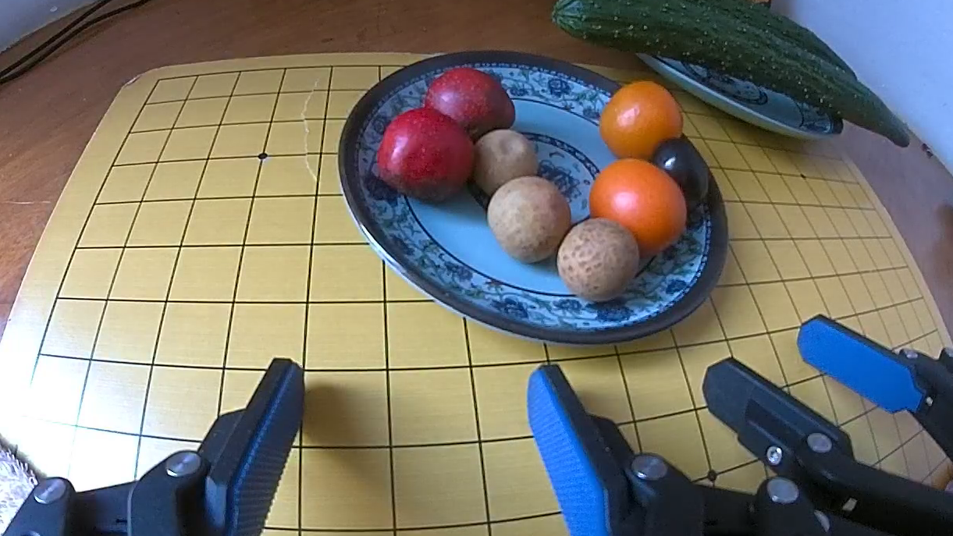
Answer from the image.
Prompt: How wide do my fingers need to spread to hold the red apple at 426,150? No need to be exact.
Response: 3 centimeters

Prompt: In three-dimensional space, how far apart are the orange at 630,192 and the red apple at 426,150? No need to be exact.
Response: 6 centimeters

